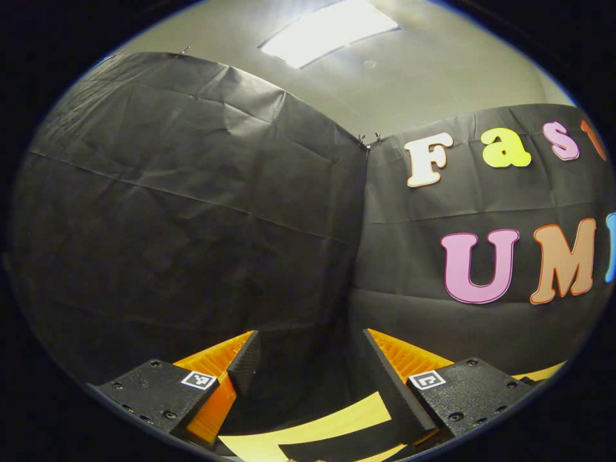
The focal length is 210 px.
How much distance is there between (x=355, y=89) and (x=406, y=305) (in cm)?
228.0

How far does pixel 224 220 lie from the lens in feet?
1.735

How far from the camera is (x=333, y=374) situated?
0.716 m

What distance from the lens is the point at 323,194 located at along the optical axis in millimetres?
829

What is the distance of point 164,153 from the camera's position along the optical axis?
1.376 feet

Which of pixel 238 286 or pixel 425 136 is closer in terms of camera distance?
pixel 238 286

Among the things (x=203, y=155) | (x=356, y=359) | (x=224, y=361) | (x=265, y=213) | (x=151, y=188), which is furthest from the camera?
(x=356, y=359)

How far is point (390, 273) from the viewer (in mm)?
790

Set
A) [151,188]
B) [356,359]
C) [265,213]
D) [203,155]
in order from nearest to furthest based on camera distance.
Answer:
1. [151,188]
2. [203,155]
3. [265,213]
4. [356,359]

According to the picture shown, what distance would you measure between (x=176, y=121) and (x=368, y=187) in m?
0.977

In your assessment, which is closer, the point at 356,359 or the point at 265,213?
the point at 265,213

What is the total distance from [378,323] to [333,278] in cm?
29.8

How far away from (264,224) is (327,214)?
30.7 centimetres

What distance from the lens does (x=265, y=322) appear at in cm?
56.1

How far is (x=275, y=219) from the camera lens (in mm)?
648

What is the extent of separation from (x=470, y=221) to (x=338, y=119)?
1870 mm

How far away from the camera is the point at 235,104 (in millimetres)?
584

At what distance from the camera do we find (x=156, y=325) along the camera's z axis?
1.180ft

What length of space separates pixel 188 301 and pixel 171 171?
1.293ft

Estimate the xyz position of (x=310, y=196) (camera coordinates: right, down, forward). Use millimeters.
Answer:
(11, -151, 775)

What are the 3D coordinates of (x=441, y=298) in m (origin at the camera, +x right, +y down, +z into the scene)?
(0.480, 0.277, 0.579)

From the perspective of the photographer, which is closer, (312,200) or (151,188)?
(151,188)

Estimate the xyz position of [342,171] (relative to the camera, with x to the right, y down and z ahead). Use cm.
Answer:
(16.9, -33.8, 95.7)
